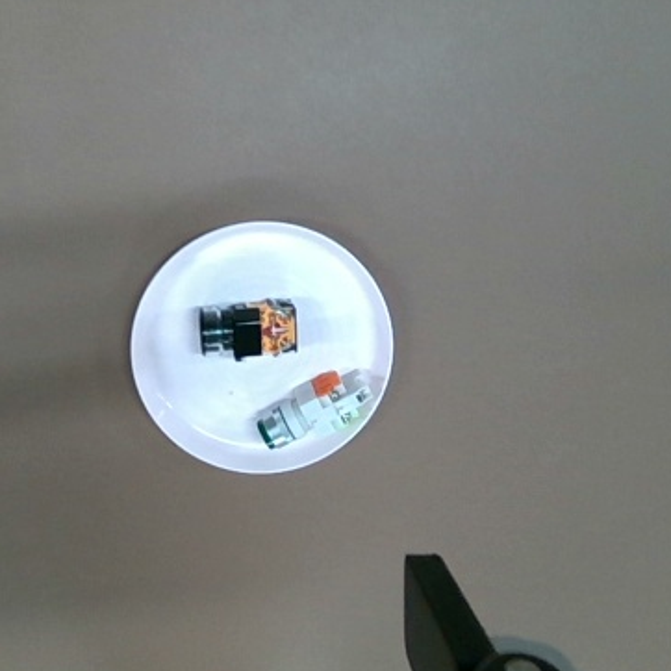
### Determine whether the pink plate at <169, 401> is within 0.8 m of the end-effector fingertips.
Yep

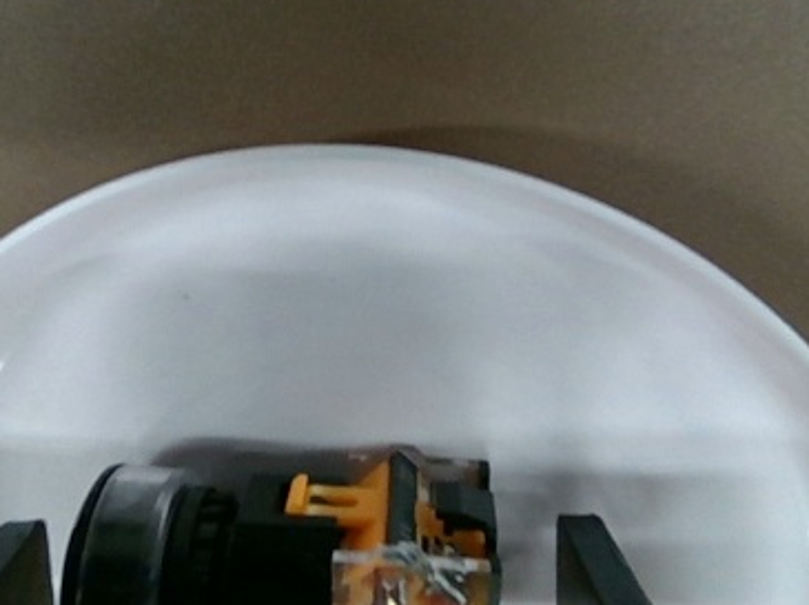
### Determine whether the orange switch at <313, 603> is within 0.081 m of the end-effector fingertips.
Yep

